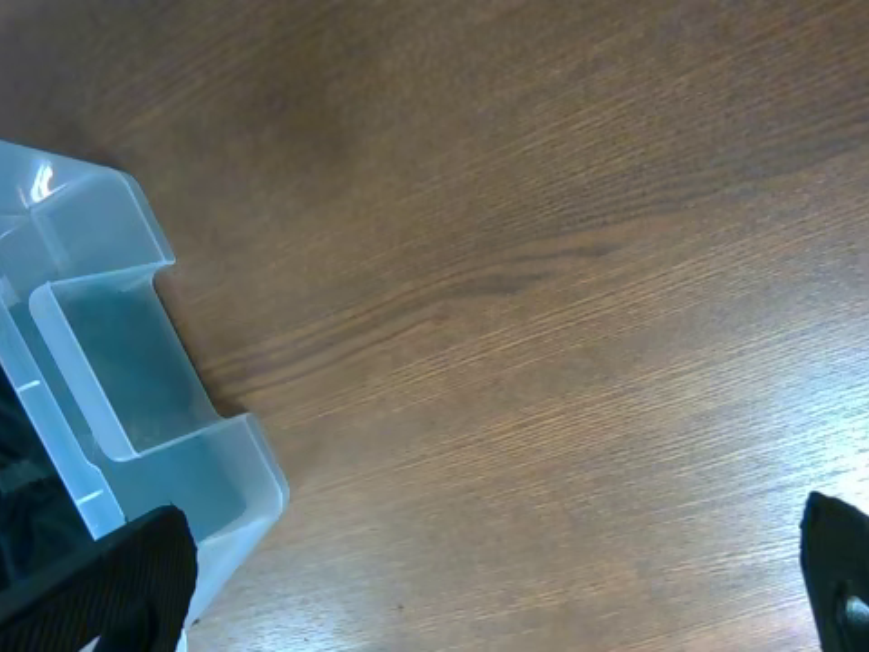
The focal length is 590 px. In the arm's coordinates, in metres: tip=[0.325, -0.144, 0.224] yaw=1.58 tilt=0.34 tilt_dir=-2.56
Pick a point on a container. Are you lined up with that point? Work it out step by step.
Container: at (33, 245)
Spot straight below the gripper: (555, 328)
Error right in the image ~ -0.331 m
Error up in the image ~ 0.043 m
Image right, in the arm's axes = (cos(yaw), sin(yaw)) = (cos(1.58), sin(1.58)) = (-0.009, 1.000)
Image up, in the arm's axes = (-sin(yaw), cos(yaw)) = (-1.000, -0.009)
Move = error right * image right + error up * image up = -0.331 * (-0.009, 1.000) + 0.043 * (-1.000, -0.009) = (-0.040, -0.331) m
Target = tip + move = (0.325, -0.144) + (-0.040, -0.331) = (0.285, -0.475) m
Distance to move = sqrt((-0.040)**2 + (-0.331)**2) = 0.333 m
Lined up (within 0.02 m)? 0.333 >= 0.02, so no
